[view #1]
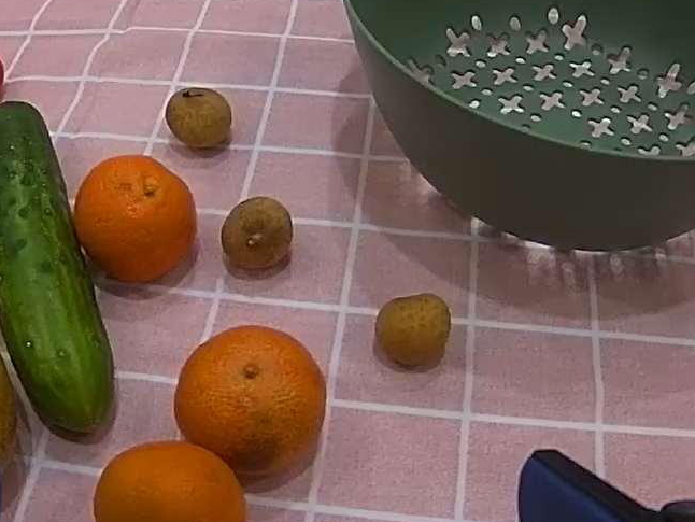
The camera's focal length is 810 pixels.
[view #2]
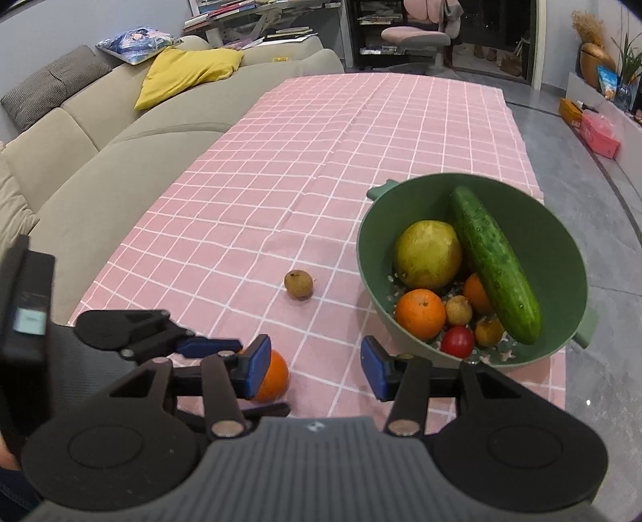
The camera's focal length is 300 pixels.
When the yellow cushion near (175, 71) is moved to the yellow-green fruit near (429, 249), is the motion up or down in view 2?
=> down
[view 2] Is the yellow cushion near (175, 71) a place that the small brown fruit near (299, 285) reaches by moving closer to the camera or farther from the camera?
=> farther
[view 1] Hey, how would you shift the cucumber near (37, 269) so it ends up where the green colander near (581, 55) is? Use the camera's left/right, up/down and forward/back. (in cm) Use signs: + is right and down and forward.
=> [23.7, -10.6, 9.8]
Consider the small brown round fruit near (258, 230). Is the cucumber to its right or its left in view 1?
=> left
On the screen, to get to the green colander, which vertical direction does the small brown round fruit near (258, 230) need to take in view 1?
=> up
